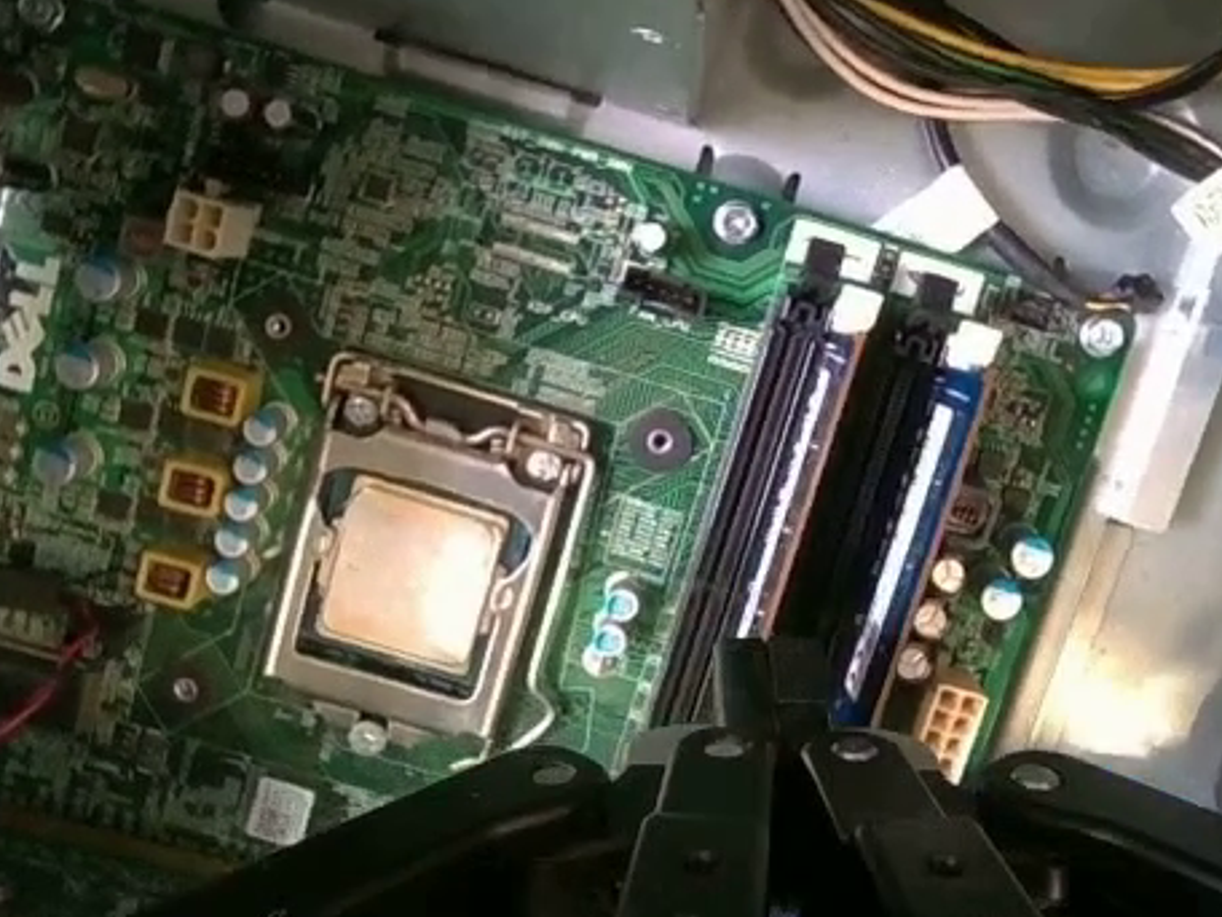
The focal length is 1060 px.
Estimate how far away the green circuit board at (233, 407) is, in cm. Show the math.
Physical size ≈ 15.9 cm
Endpoints: (107, 839), (333, 68)
Size in pixels = √((333 − 107)² + (839 − 68)²) = 803 px
Depth = focal length × physical size ÷ size in pixels = 1060 × 15.9 ÷ 803 = 21.0 cm
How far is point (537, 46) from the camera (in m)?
0.16
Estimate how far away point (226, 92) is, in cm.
18.7
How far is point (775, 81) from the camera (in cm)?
20.3
